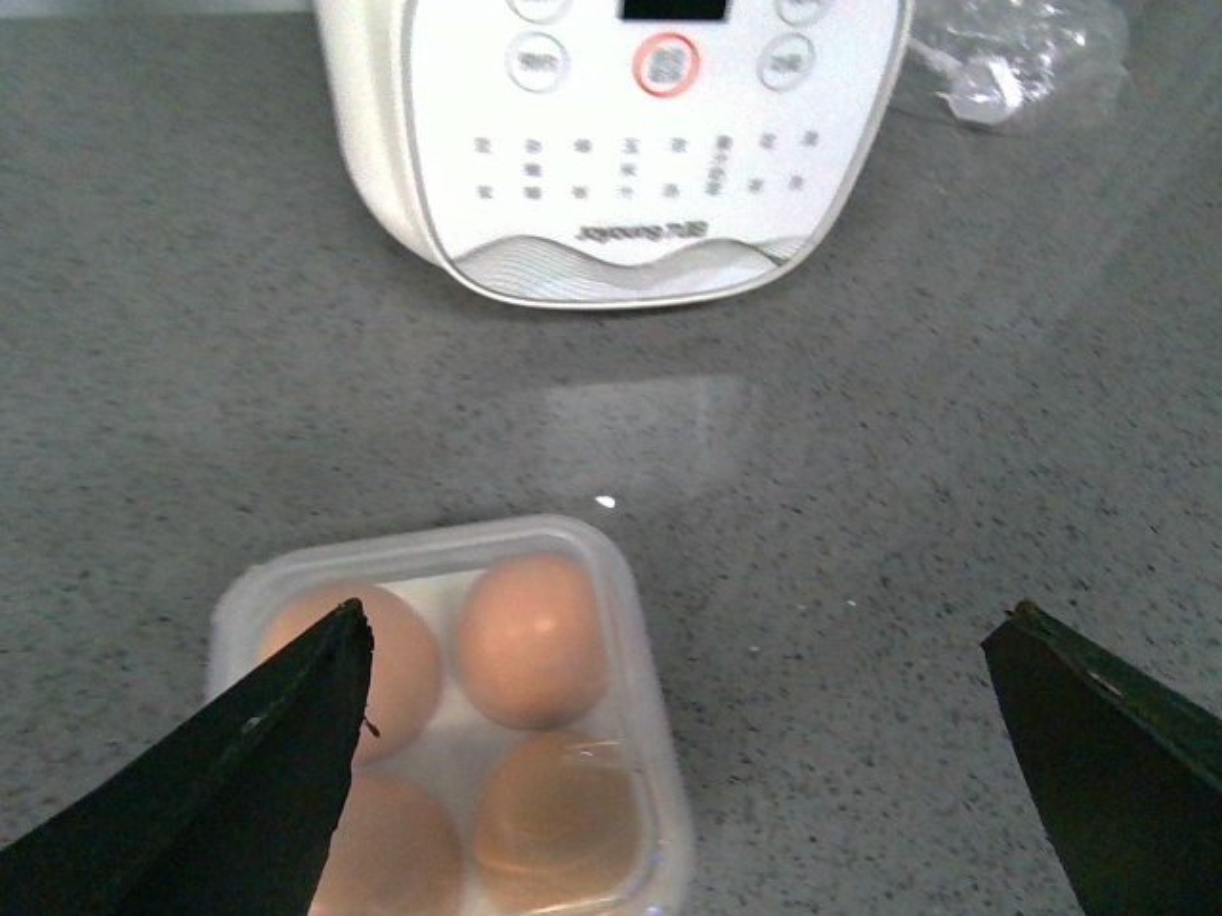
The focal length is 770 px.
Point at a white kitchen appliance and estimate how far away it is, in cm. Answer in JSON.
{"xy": [579, 153], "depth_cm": 23.6}
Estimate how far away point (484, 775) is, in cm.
17.5
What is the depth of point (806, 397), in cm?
30.6
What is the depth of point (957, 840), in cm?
21.3
